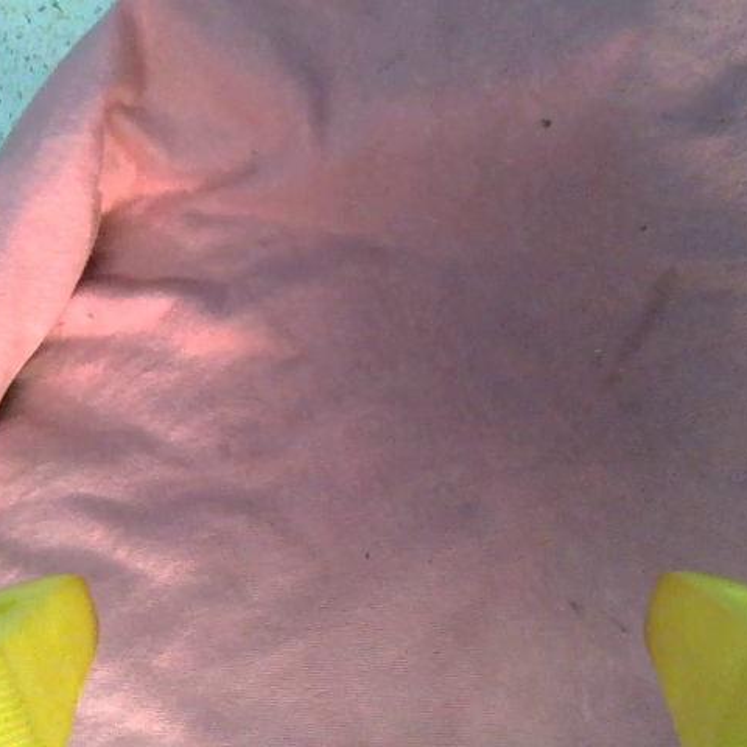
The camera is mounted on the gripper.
Give the straight-line distance between the cloth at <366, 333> and the tool tip. Give it in cm. Return JSON.
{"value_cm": 11.0}

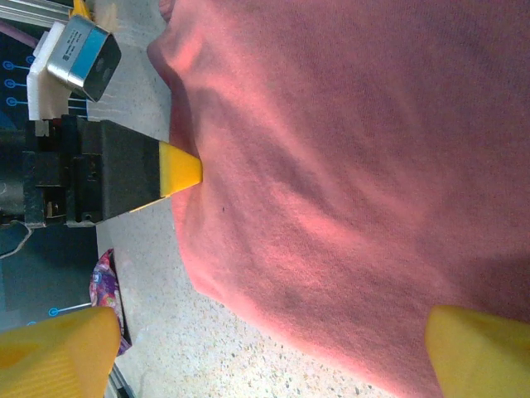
Give the straight-line distance between the cloth at <358, 128> and the tool tip. Give it in cm. Return JSON.
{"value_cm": 7.7}

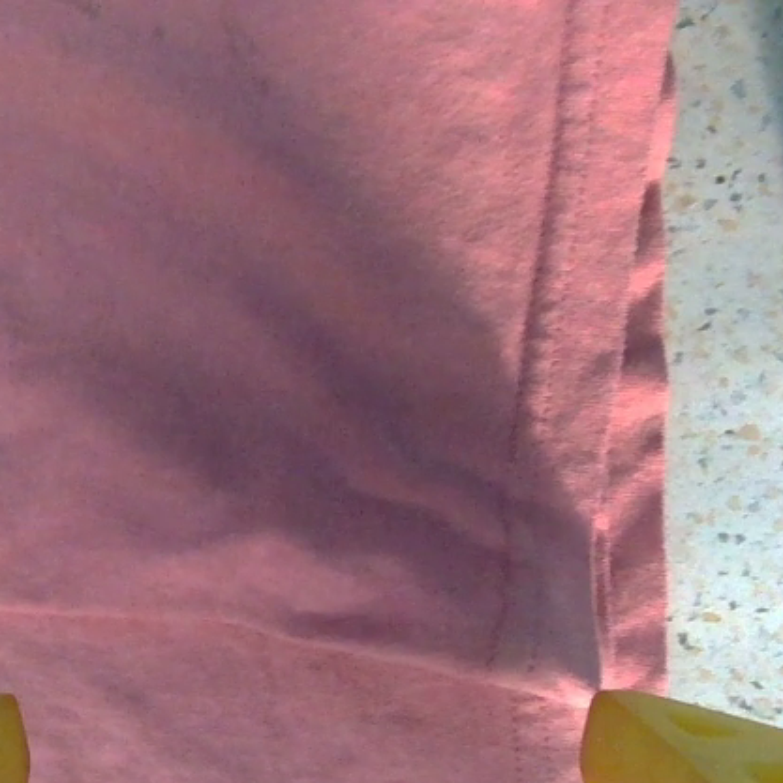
Give the straight-line distance between the cloth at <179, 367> and the tool tip. Give it in cm. Return JSON.
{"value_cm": 9.2}

